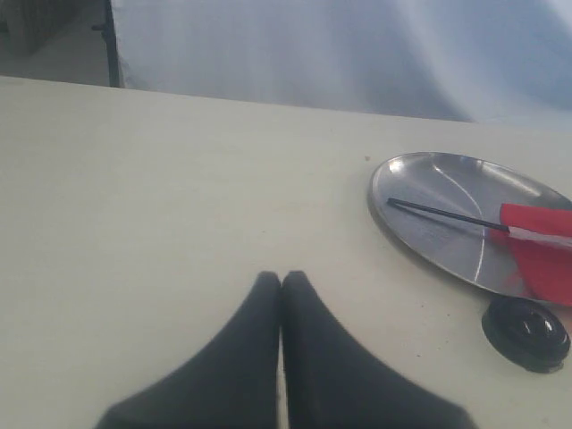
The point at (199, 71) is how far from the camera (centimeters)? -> 106.7
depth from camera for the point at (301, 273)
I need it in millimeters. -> 389
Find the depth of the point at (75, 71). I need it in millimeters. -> 2301
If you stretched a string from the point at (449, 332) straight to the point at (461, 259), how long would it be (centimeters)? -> 10.4
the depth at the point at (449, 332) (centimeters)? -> 36.1
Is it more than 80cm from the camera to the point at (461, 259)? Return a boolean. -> False
